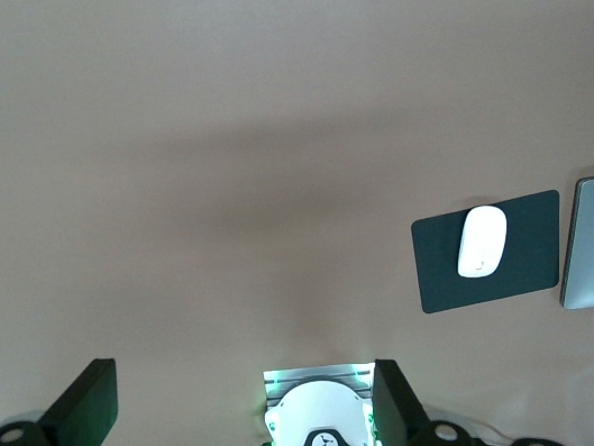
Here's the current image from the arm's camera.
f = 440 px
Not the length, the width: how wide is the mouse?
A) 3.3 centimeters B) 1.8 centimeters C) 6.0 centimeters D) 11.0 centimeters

C

